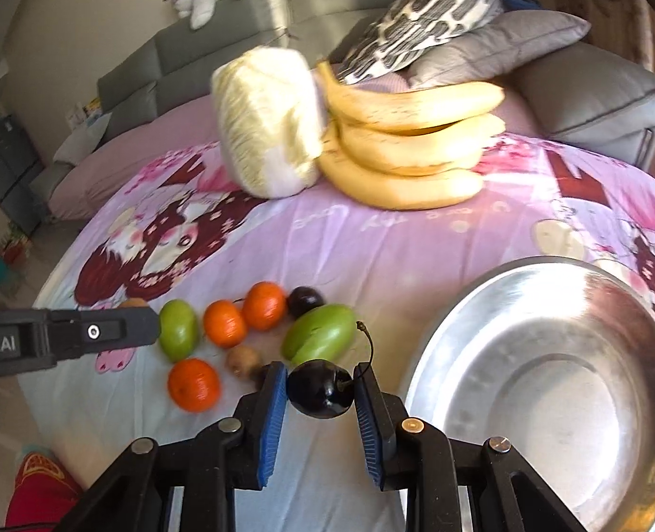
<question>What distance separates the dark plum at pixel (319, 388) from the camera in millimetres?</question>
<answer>104 mm</answer>
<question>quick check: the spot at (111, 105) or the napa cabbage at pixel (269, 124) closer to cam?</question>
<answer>the napa cabbage at pixel (269, 124)</answer>
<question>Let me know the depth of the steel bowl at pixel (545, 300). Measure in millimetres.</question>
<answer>169 mm</answer>
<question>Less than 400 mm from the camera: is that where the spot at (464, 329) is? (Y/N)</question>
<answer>Y</answer>
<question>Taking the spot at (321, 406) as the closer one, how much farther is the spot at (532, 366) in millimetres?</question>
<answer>50 mm</answer>
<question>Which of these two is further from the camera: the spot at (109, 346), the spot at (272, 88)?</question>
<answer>the spot at (272, 88)</answer>
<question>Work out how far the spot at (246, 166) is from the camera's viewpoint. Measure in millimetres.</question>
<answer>281 mm</answer>
